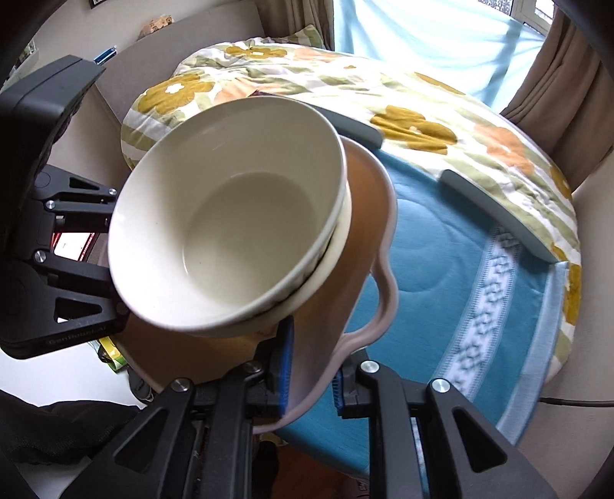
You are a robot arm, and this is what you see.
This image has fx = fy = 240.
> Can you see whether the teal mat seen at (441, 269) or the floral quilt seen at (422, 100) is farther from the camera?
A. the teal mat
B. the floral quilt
B.
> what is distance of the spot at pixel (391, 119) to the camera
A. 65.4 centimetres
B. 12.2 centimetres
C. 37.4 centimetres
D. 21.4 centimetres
A.
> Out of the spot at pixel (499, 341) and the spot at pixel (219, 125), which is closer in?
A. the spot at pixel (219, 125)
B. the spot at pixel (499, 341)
A.
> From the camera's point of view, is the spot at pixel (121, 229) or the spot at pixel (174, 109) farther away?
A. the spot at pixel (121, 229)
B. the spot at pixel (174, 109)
B.
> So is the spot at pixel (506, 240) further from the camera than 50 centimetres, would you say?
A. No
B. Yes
A.
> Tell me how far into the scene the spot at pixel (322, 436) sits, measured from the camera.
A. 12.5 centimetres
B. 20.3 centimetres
B.
